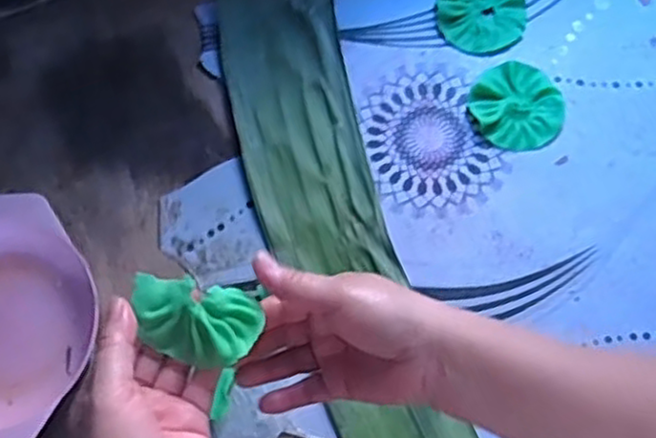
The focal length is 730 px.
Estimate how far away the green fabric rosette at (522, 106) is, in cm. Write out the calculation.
Edge pixels: (466, 106), (565, 106)
Physical size ≈ 7.9 cm
Apparent size = 565 - 466 = 99 px
Depth = focal length × physical size / apparent size = 730 × 7.9 / 99 = 58.3 cm
